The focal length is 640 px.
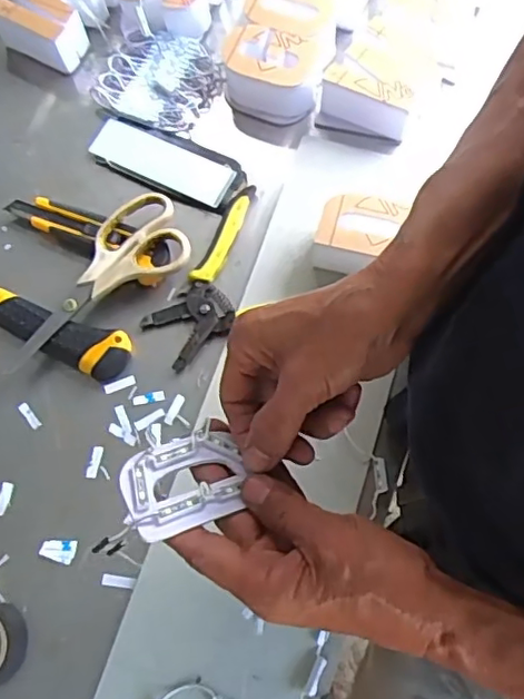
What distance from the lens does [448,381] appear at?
34.5 centimetres

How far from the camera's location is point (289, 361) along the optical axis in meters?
0.339

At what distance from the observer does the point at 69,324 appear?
0.531 metres

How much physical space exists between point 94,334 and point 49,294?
0.061 metres

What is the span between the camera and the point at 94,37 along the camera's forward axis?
65.0 cm

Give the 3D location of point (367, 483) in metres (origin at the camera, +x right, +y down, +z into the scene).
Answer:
(0.081, 0.102, 0.489)

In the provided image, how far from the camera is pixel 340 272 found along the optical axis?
55.0 cm

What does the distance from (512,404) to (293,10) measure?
1.509 feet

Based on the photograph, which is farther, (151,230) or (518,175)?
(151,230)

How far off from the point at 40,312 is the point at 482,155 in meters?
0.366

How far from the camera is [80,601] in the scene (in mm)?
477

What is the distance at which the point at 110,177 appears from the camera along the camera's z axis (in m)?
0.598

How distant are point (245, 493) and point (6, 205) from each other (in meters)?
0.384

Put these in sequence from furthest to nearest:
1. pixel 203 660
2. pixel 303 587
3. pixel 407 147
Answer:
pixel 407 147
pixel 203 660
pixel 303 587

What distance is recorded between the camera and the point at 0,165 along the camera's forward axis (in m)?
0.605

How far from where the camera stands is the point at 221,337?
0.532 meters

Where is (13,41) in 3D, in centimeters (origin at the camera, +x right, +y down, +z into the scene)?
(-24.1, -29.9, 63.5)

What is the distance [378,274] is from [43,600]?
1.141 ft

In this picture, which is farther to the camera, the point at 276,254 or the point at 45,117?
the point at 45,117

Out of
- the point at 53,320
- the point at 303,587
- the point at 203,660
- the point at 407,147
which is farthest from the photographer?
the point at 407,147

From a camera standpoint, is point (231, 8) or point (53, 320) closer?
point (53, 320)

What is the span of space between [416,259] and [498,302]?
47 millimetres

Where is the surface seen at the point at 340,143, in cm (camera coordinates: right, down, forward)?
(7.3, -19.1, 59.7)
